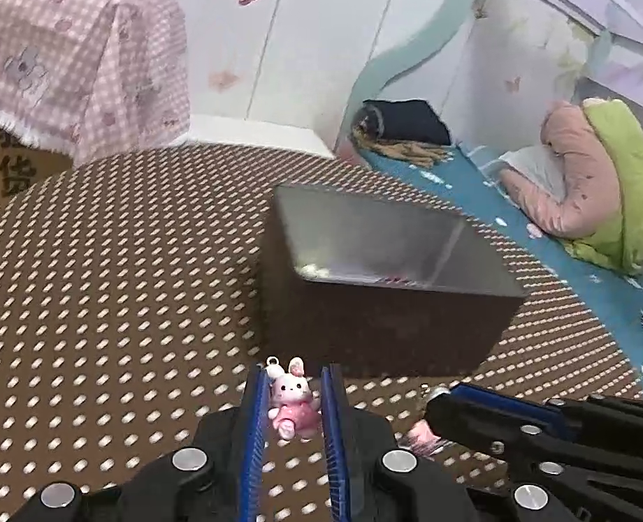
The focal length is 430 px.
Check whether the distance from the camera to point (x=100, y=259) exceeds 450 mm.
Nope

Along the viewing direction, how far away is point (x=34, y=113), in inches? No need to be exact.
Approx. 26 in

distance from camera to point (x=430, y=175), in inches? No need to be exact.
Approx. 59 in

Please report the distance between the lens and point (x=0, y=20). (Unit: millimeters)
Approx. 563 mm

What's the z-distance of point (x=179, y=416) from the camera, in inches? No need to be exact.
Approx. 7 in

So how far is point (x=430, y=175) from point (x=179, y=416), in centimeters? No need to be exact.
Approx. 143 cm

